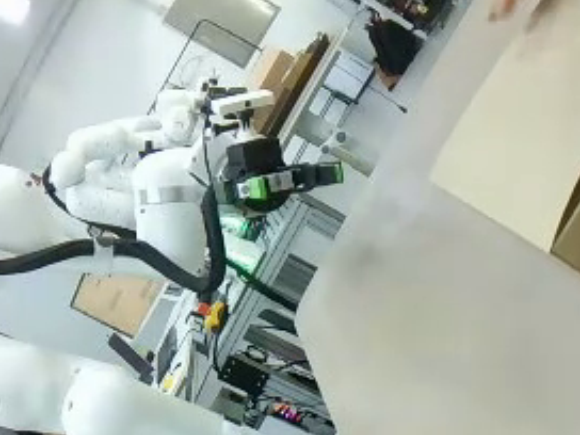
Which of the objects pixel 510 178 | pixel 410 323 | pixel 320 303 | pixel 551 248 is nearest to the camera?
pixel 551 248

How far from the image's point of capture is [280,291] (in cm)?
236.3

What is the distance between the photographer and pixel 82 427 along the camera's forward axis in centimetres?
83.9

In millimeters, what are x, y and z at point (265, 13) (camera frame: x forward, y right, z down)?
(6160, -227, -1660)

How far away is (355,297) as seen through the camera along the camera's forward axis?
921mm

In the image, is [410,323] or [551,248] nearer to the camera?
[551,248]

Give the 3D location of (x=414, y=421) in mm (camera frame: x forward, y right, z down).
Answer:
(610, 101, 167)

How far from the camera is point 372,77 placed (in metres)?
5.657

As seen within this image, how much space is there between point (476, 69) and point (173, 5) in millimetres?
5506

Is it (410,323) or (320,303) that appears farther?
(320,303)

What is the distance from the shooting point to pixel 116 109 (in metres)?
6.118

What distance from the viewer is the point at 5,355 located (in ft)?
2.835

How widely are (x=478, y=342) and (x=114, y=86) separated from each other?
5.863 meters

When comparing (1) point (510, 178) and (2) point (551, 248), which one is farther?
(1) point (510, 178)

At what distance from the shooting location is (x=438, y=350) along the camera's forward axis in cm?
63.7

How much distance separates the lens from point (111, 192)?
2.339 m

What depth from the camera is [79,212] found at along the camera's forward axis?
7.677ft

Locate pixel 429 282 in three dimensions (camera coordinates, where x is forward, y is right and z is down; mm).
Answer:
(732, 134, 62)

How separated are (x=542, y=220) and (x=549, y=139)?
2.17 inches

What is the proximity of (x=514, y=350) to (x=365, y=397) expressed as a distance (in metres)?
0.242

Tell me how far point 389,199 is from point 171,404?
1.232ft

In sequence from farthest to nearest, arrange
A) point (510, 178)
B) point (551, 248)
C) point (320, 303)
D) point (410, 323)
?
point (320, 303)
point (410, 323)
point (510, 178)
point (551, 248)

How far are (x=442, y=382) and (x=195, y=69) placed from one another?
18.965 feet
